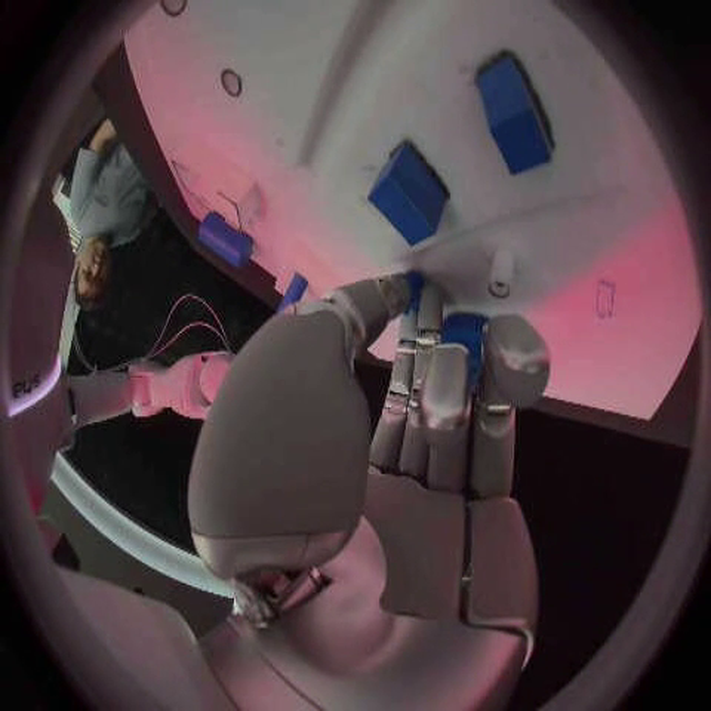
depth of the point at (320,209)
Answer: Depth: 11.2 centimeters.
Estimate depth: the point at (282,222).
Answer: Its depth is about 14.6 centimeters.
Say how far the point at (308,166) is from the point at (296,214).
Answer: approx 4.5 centimeters
